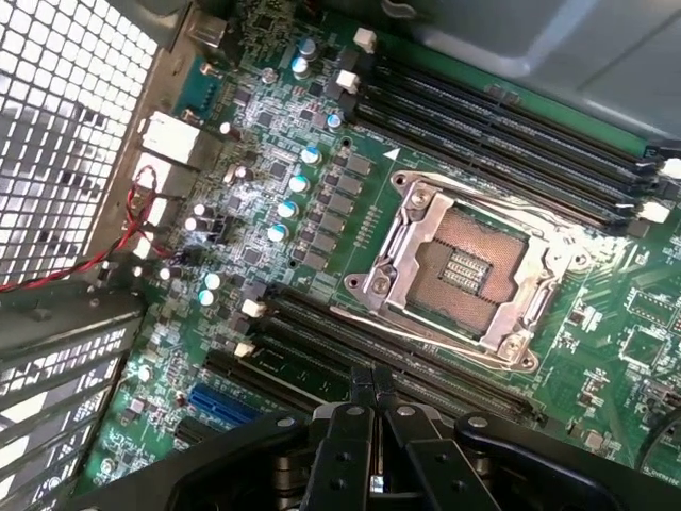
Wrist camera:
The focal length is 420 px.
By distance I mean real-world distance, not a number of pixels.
Input: Point (147, 132) is how far from point (532, 397)? Roughly is fine. Answer in a sentence.
Output: distance from point (532, 397) to point (147, 132) is roughly 0.22 m
Input: I'm checking: the CPU socket at (463, 272) further than 0.14 m from the camera? Reply YES or NO.
Output: YES
Input: what is distance of the green strip at (309, 372) to the camera
Roughly is fine. Answer in a sentence.
Output: The distance from the camera to the green strip at (309, 372) comes out to 0.21 m.
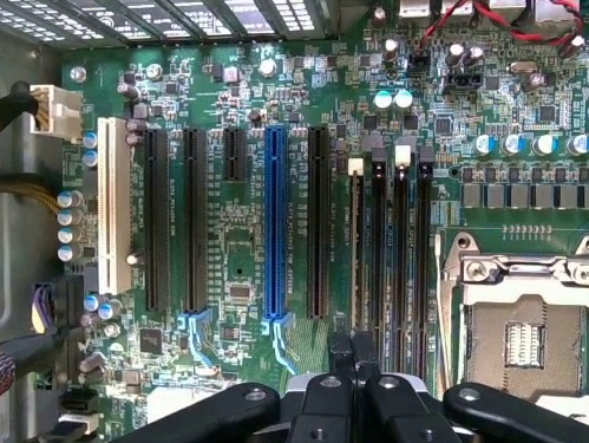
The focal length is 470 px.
Input: The CPU socket at (524, 334) is how far from point (261, 240)? Roughly is fine. Answer in a sentence.
Output: distance from point (261, 240) to the CPU socket at (524, 334) is roughly 0.13 m
Input: I'm checking: point (292, 103) further than 0.6 m from the camera? Reply YES or NO.
Output: NO
Input: what is distance of the CPU socket at (524, 334) to the camera
Roughly is fine. Answer in a sentence.
Output: The distance from the camera to the CPU socket at (524, 334) comes out to 0.21 m.
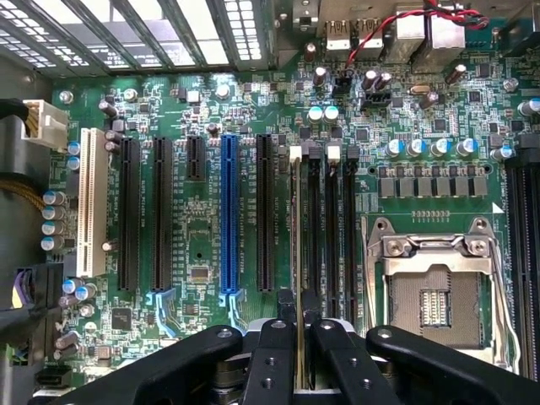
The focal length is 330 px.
Input: Point (137, 201) is how far from the motherboard at (198, 228)? Roughly is fine. Answer in a sentence.
Output: distance from the motherboard at (198, 228) to point (137, 201) is roughly 0.04 m
Input: I'm checking: point (137, 201) further than 0.41 m from the camera? Reply YES or NO.
Output: NO
Input: what is distance of point (106, 208) to the camera
Roughly is fine. Answer in a sentence.
Output: The distance from the camera to point (106, 208) comes out to 0.20 m.
